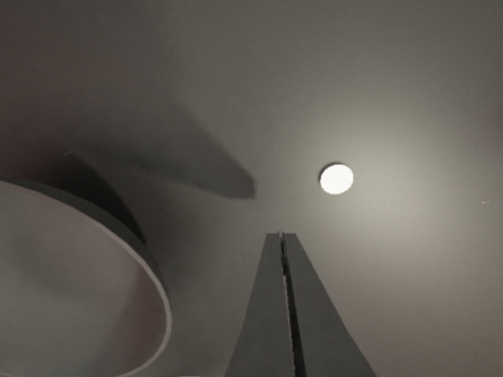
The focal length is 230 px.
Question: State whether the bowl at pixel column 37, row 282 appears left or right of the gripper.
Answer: The bowl? left.

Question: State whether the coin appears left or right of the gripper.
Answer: The coin? right.

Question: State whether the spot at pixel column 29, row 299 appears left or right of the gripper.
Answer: The spot at pixel column 29, row 299? left.

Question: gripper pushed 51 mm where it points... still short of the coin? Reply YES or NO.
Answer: NO.

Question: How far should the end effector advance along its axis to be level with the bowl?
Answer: Something like 22 mm.

